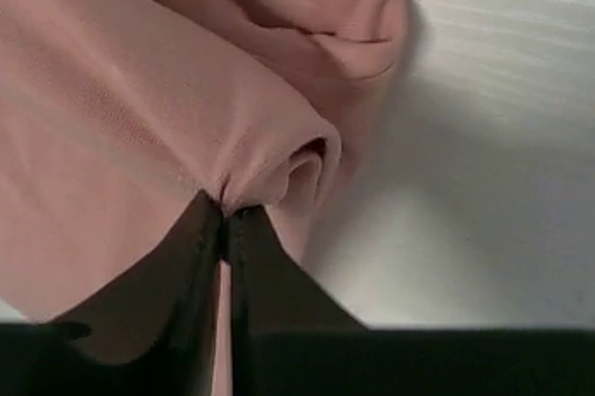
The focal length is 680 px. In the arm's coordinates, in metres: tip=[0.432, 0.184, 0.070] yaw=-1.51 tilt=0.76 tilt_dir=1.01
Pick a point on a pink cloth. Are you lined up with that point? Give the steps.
Pink cloth: pixel (49, 23)
Where the gripper would land, going straight down: (337, 131)
Error right in the image: about -0.053 m
Error up in the image: about 0.031 m
Image right, in the arm's axes = (cos(yaw), sin(yaw)) = (cos(-1.51), sin(-1.51)) = (0.061, -0.998)
Image up, in the arm's axes = (-sin(yaw), cos(yaw)) = (0.998, 0.061)
Move = error right * image right + error up * image up = -0.053 * (0.061, -0.998) + 0.031 * (0.998, 0.061) = (0.028, 0.055) m
New position = tip + move = (0.432, 0.184) + (0.028, 0.055) = (0.460, 0.239) m
Length of the move = sqrt(0.028^2 + 0.055^2) = 0.062 m
Lined up (within 0.02 m)? 0.062 >= 0.02, so no
